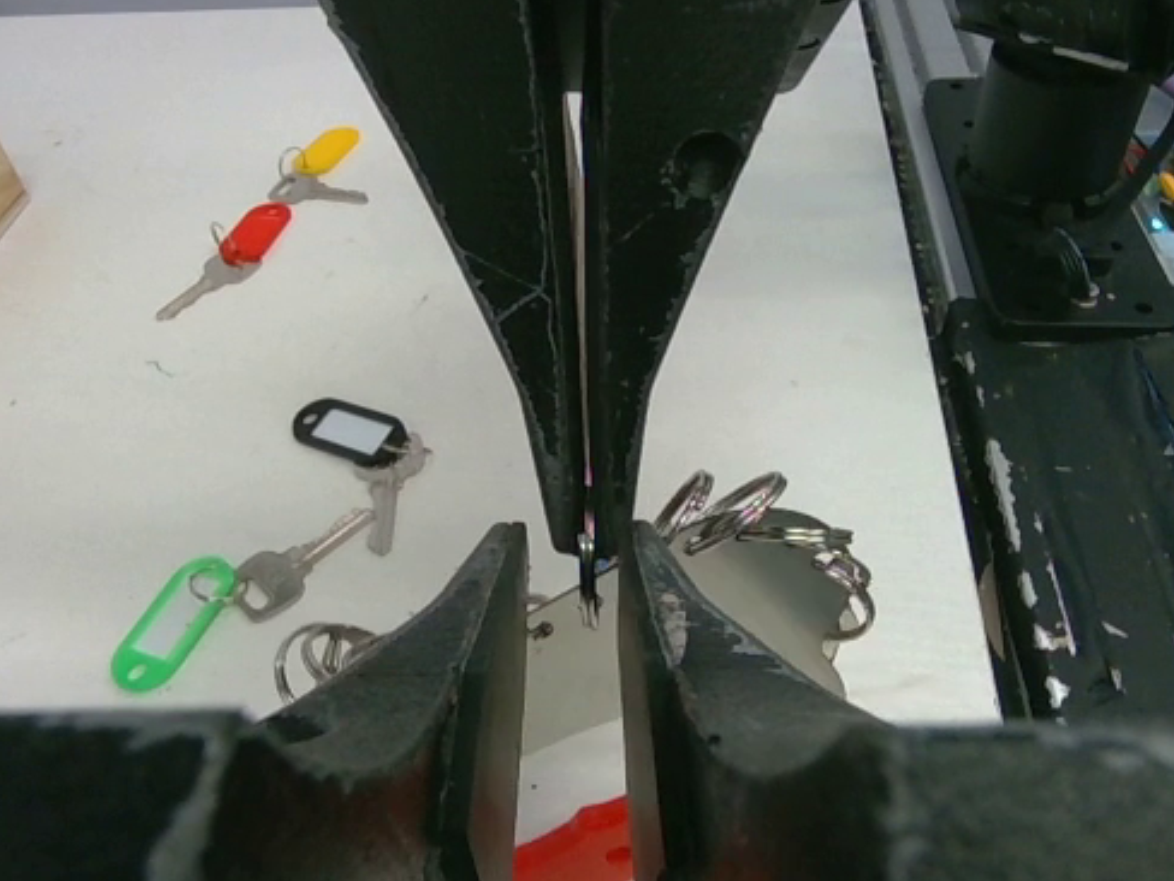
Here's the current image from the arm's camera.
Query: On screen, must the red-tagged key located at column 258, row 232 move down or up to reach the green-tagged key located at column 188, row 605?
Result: Down.
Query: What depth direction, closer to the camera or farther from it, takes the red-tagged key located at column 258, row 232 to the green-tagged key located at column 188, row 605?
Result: Closer.
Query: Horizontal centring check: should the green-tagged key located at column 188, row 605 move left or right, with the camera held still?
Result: Right.
